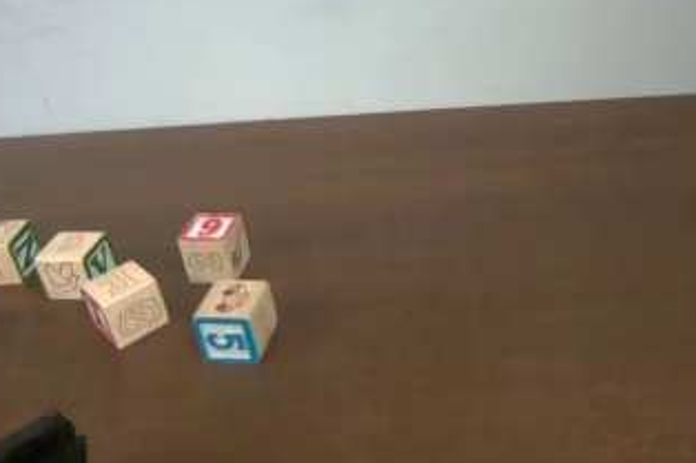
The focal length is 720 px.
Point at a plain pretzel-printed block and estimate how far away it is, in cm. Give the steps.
Position in the image: (123, 295)
Edge pixels: (93, 321), (158, 287)
Apparent span = sqrt((158 - 93)^2 + (321 - 287)^2) = 73 px
Real span: about 3.7 cm
Distance = focal length * real span / apparent span = 720 * 3.7 / 73 = 36.5 cm
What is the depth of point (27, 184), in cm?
56.3
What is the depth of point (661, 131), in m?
0.56
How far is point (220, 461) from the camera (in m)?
0.31
